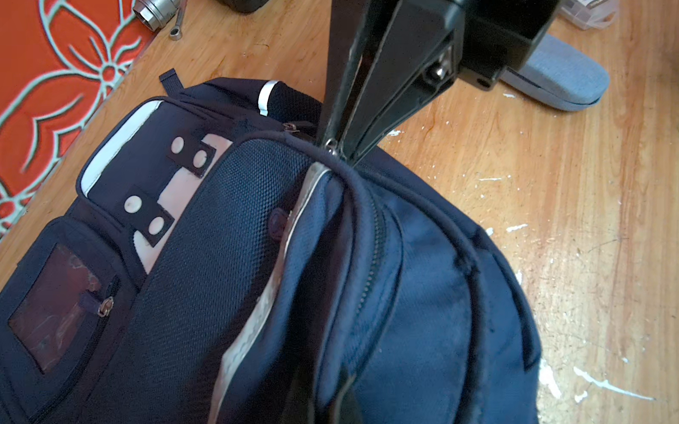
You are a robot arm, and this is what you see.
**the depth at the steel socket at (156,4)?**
The steel socket at (156,4) sits about 42.3 cm away.

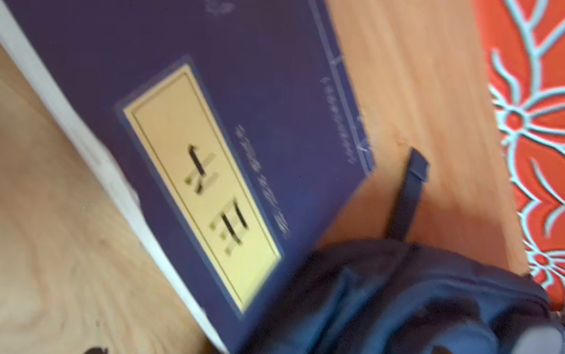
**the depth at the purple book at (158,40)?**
The purple book at (158,40) sits about 12.1 cm away.

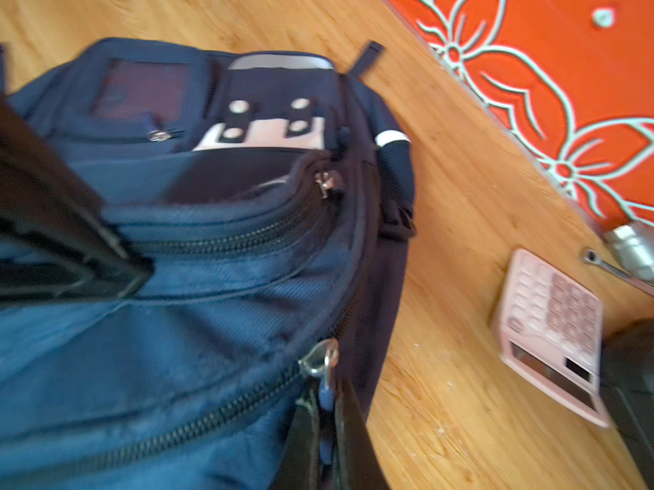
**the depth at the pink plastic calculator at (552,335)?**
The pink plastic calculator at (552,335) sits about 30.5 cm away.

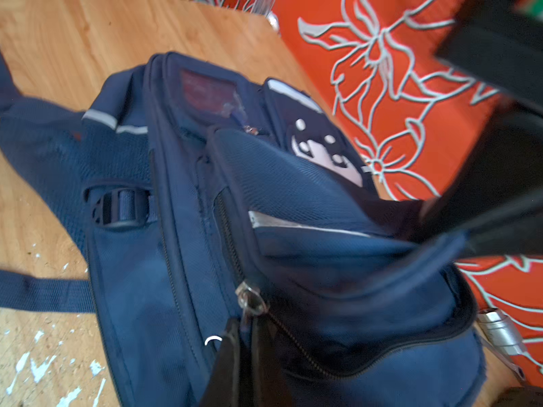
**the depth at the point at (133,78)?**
The point at (133,78) sits about 22.7 cm away.

